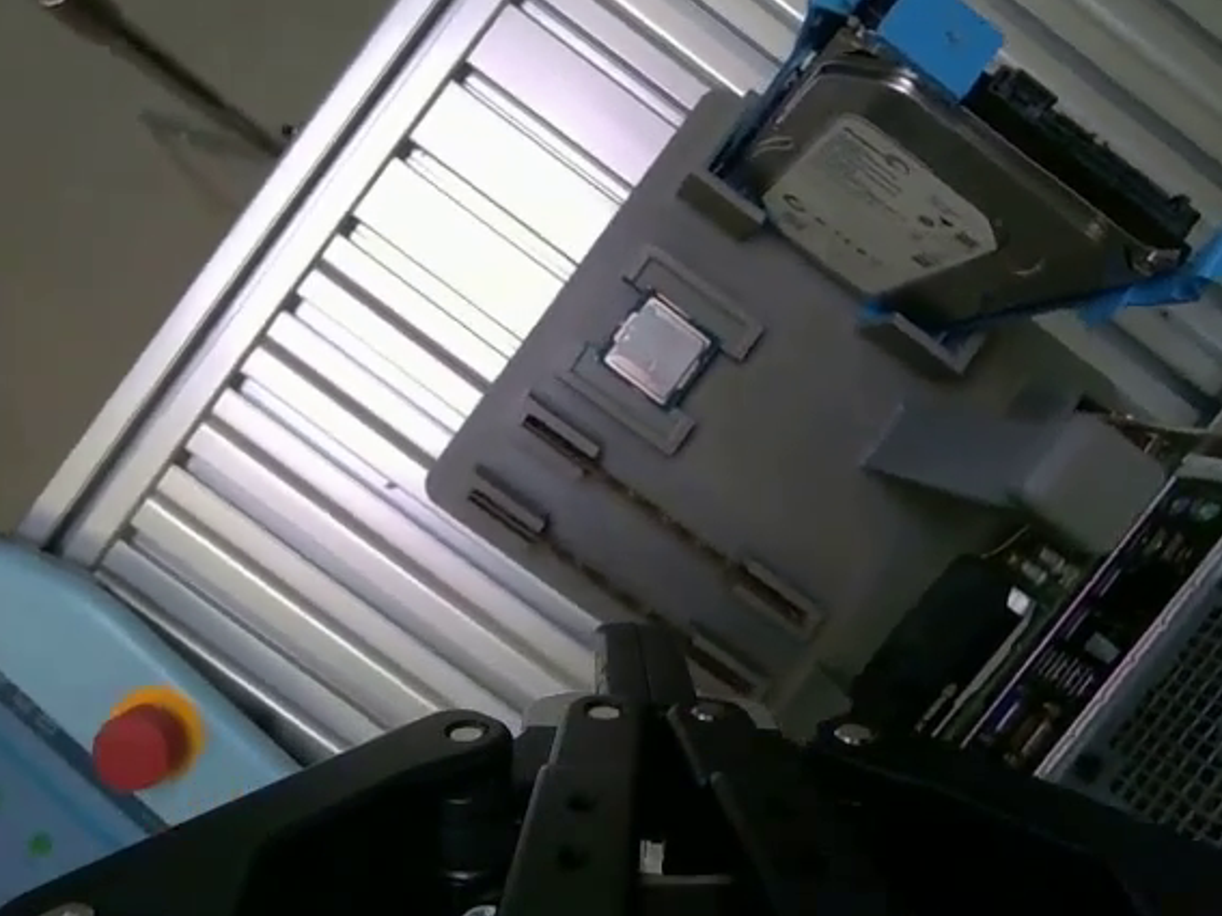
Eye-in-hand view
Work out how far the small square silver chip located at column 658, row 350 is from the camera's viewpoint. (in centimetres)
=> 33.7 centimetres.
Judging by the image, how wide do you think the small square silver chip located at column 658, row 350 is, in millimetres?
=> 35 millimetres.
